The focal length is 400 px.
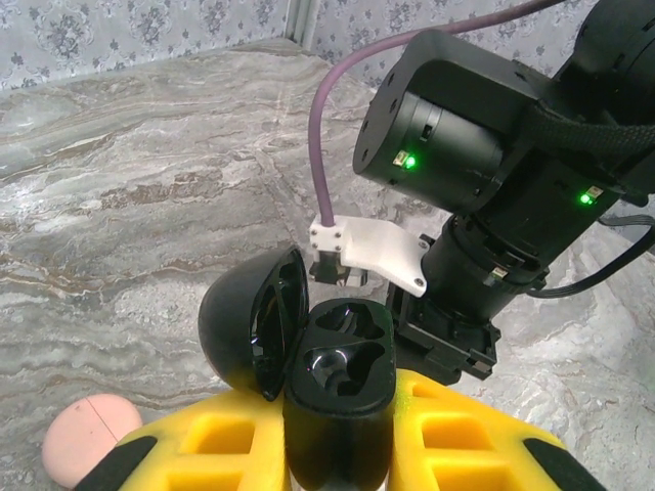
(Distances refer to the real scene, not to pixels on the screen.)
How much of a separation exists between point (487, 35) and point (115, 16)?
53.9 cm

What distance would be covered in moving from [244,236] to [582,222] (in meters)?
0.28

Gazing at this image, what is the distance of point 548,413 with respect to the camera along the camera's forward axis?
33.4 centimetres

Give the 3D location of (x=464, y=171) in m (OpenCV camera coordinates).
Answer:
(0.059, -0.032, 0.171)

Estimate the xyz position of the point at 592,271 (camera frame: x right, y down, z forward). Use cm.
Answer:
(33.0, 3.2, 49.2)

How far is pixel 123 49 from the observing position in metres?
0.53

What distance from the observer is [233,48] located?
657mm

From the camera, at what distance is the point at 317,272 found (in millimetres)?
242

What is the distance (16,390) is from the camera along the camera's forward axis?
0.24m

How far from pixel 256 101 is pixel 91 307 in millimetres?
367

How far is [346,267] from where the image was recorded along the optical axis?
238mm

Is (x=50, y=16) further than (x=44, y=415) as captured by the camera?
Yes

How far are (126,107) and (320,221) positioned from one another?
0.36m

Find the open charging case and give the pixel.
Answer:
[338,378]

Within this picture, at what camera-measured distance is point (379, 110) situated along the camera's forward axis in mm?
180

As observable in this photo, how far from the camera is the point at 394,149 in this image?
16.7 centimetres

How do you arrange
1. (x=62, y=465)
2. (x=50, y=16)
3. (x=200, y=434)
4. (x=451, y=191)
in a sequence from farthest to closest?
(x=50, y=16) → (x=62, y=465) → (x=451, y=191) → (x=200, y=434)

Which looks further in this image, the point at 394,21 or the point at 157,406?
the point at 394,21
